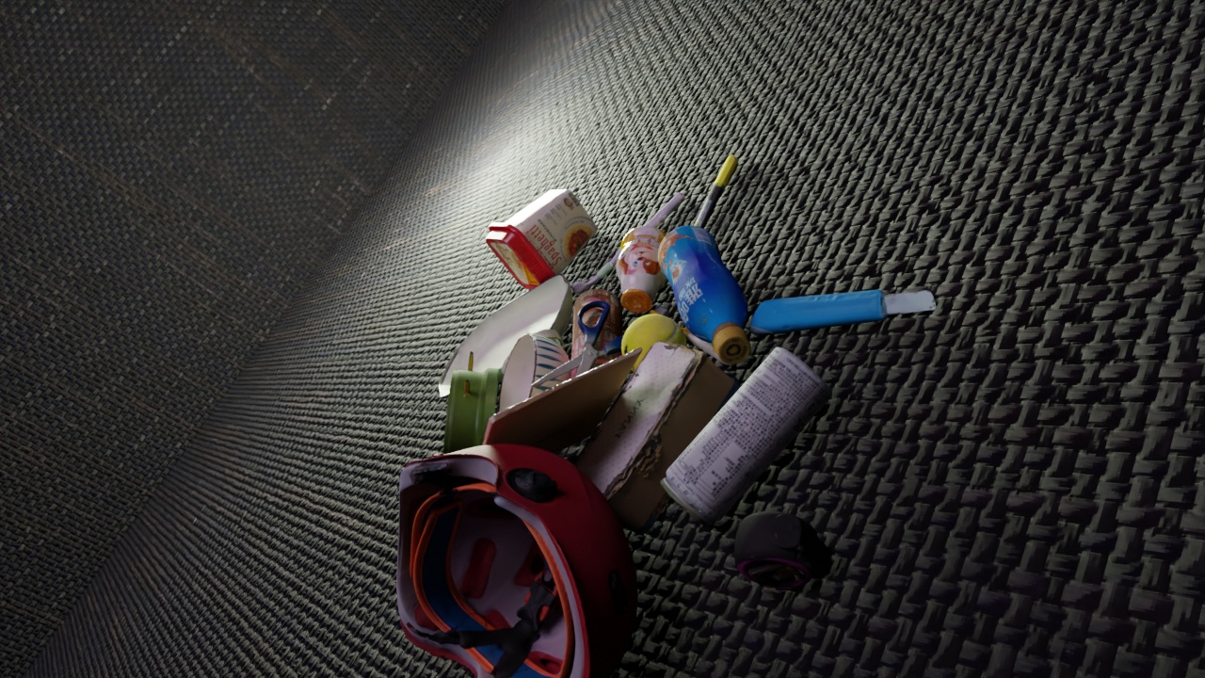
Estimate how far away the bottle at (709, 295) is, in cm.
84.5
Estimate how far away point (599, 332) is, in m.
0.94
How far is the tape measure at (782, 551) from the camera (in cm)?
58.9
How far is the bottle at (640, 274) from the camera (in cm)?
98.8
